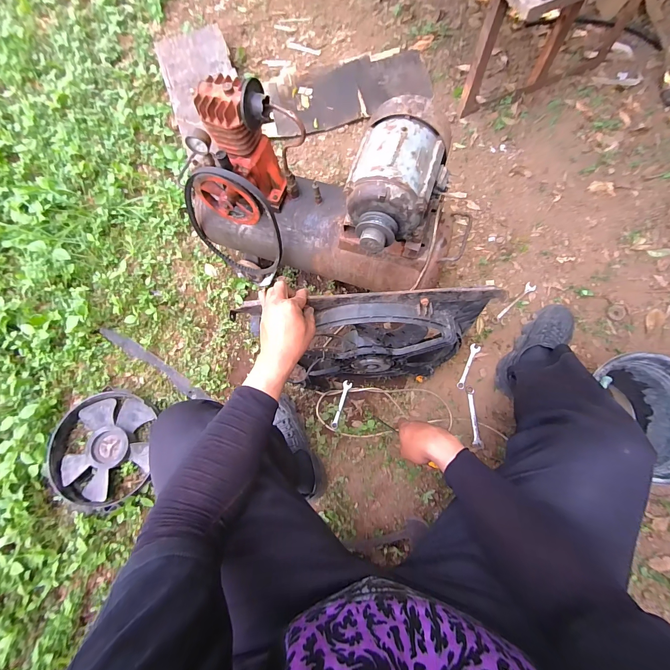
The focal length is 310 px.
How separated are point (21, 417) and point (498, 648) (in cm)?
112.7

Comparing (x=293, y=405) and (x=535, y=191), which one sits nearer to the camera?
(x=293, y=405)

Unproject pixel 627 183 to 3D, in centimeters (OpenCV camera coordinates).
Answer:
(95.2, -49.3, 101.3)

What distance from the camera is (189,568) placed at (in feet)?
0.926

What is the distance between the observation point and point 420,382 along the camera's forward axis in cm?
89.9

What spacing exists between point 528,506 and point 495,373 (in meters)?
0.550

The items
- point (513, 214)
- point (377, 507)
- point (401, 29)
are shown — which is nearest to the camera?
point (377, 507)

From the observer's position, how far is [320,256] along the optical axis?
801 millimetres

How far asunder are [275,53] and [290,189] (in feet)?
3.274

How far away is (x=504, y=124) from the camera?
3.637 feet

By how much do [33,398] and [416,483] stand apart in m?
1.080

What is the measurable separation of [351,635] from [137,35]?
204.8 centimetres

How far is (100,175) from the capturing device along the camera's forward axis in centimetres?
112.9

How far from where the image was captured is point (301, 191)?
77.7cm

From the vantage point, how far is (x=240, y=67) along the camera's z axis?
50.36 inches

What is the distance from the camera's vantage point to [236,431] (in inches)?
15.74

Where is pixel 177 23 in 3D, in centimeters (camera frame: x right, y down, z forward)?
(-68.5, -135.1, 135.3)

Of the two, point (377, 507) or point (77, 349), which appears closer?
point (377, 507)

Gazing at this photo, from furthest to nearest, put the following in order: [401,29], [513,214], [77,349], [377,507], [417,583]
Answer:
1. [401,29]
2. [513,214]
3. [77,349]
4. [377,507]
5. [417,583]

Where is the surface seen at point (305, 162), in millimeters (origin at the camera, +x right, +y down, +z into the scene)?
(-110, -646, 1164)

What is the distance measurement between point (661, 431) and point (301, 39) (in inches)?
71.12

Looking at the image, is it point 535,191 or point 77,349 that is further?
point 535,191

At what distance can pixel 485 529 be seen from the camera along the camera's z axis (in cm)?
41.8
